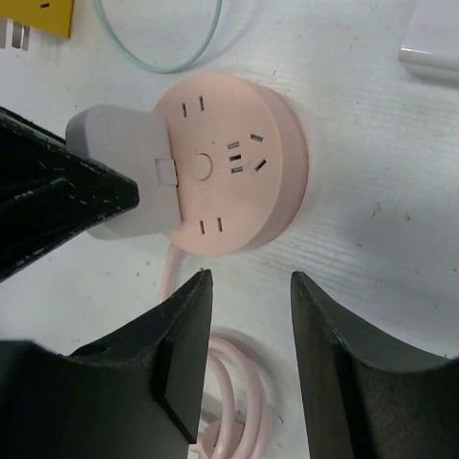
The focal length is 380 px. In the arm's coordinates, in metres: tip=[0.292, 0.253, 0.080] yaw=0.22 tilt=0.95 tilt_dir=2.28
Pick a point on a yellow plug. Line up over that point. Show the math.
Yellow plug: at (50, 16)
Spot straight below the gripper: (320, 260)
Error right in the picture ≈ -0.208 m
Error up in the picture ≈ 0.175 m
Picture right, in the arm's axes = (cos(yaw), sin(yaw)) = (cos(0.22), sin(0.22)) = (0.976, 0.218)
Picture up, in the arm's axes = (-sin(yaw), cos(yaw)) = (-0.218, 0.976)
Move = error right * picture right + error up * picture up = -0.208 * (0.976, 0.218) + 0.175 * (-0.218, 0.976) = (-0.241, 0.125) m
New position = tip + move = (0.292, 0.253) + (-0.241, 0.125) = (0.051, 0.378) m
Distance to move = sqrt((-0.241)^2 + 0.125^2) = 0.271 m
Lined up before moving (within 0.02 m)? 0.271 >= 0.02, so no
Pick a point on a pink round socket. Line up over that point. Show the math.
Pink round socket: at (237, 138)
Spot straight below the gripper: (320, 260)
Error right in the picture ≈ -0.031 m
Error up in the picture ≈ 0.063 m
Picture right, in the arm's axes = (cos(yaw), sin(yaw)) = (cos(0.22), sin(0.22)) = (0.976, 0.218)
Picture up, in the arm's axes = (-sin(yaw), cos(yaw)) = (-0.218, 0.976)
Move = error right * picture right + error up * picture up = -0.031 * (0.976, 0.218) + 0.063 * (-0.218, 0.976) = (-0.044, 0.055) m
New position = tip + move = (0.292, 0.253) + (-0.044, 0.055) = (0.248, 0.308) m
Distance to move = sqrt((-0.044)^2 + 0.055^2) = 0.070 m
Lined up before moving (within 0.02 m)? 0.070 >= 0.02, so no
